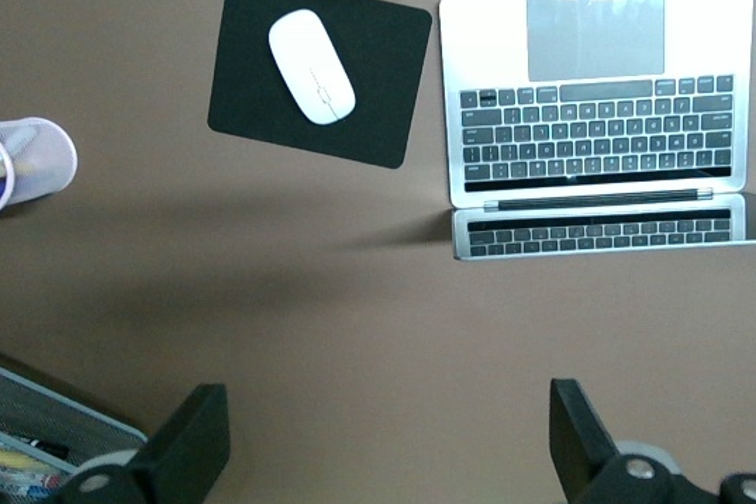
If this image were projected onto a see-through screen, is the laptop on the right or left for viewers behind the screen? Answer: left
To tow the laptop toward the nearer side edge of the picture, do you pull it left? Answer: no
